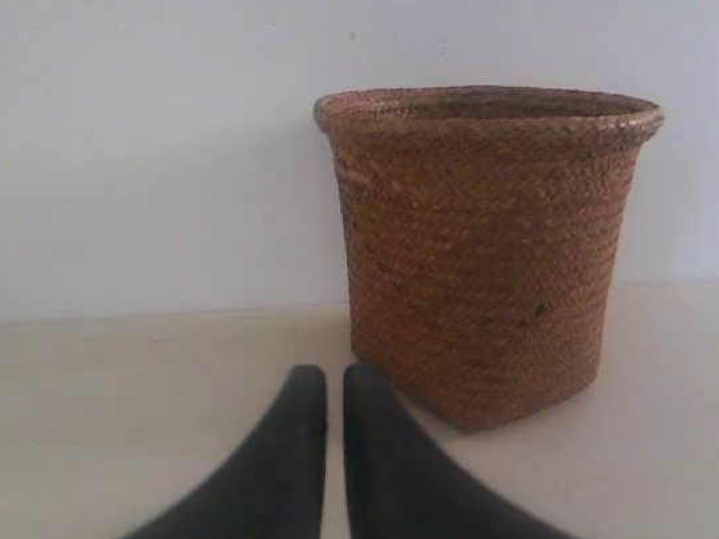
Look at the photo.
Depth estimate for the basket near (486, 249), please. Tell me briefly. The estimated depth of the basket near (486, 249) from the camera is 0.457 m.
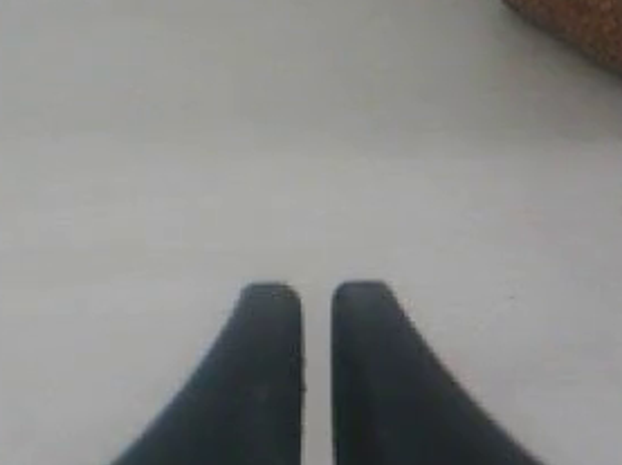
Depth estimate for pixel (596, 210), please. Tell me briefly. The estimated depth of pixel (596, 210) from the camera is 0.441 m.
